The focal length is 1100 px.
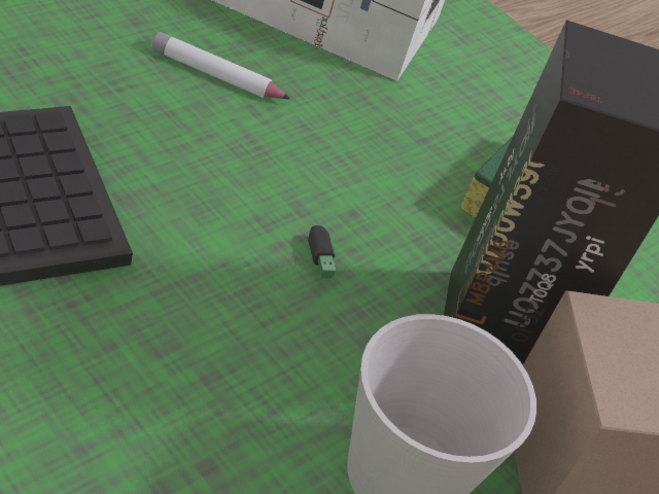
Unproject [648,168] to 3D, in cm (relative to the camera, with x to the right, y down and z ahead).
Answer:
(15.1, -3.7, 52.1)

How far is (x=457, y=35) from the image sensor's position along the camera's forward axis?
2.892 ft

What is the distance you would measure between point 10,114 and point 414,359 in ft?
0.98

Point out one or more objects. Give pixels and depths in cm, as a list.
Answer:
- cup (436, 407): 57.8 cm
- box (577, 182): 53.4 cm
- marker (216, 66): 76.0 cm

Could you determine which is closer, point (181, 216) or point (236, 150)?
point (181, 216)

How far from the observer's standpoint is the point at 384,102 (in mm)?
796

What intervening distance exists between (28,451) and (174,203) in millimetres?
196

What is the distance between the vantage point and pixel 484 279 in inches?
23.16

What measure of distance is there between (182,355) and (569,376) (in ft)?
0.67

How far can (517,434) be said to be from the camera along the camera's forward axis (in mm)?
517

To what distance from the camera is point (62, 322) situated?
589 mm

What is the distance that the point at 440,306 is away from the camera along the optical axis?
665mm

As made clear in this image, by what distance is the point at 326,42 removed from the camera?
0.82 metres

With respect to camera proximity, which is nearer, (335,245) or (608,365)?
(608,365)

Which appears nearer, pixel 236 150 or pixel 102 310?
pixel 102 310

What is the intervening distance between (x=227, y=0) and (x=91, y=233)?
28.3 centimetres

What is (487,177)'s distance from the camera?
70.7cm

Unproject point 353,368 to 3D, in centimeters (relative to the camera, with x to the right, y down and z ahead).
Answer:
(1.4, 6.8, 61.4)
